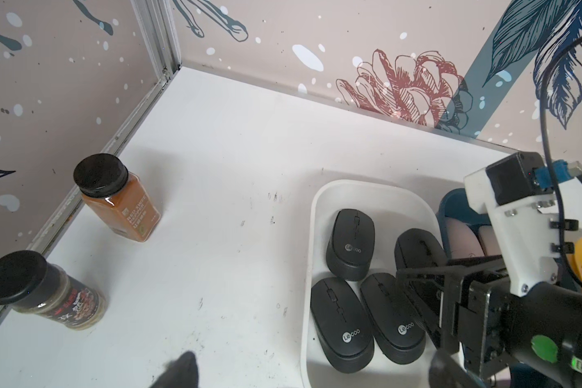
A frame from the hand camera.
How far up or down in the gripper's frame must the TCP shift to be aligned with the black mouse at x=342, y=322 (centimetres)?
down 15.6 cm
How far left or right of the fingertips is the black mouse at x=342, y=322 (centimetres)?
right 3.4 cm
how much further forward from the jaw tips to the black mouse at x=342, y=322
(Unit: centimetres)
15.6 cm
